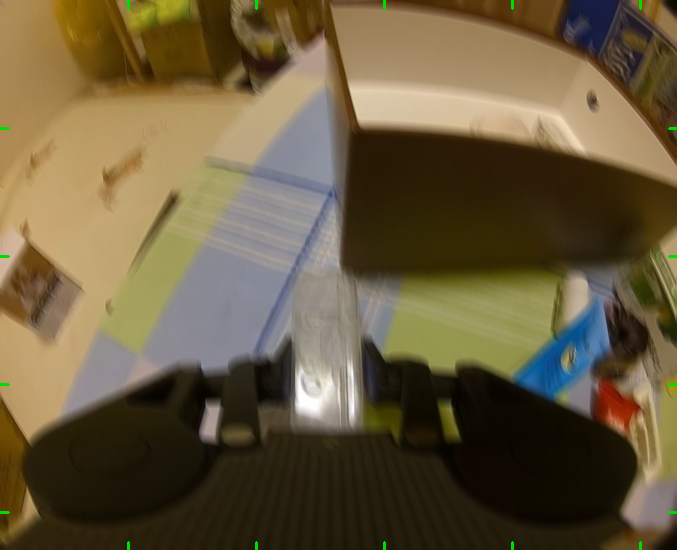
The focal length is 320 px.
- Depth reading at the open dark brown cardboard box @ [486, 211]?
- Approximately 5.8 in.
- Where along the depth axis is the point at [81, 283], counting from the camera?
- Approximately 19.9 in.
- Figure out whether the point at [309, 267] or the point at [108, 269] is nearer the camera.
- The point at [309, 267].
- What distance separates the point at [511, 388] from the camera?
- Approximately 3.0 in.
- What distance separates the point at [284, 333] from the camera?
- Approximately 7.6 in.
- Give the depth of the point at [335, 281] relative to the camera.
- Approximately 5.5 in.
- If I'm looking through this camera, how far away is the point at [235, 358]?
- Approximately 7.2 in.
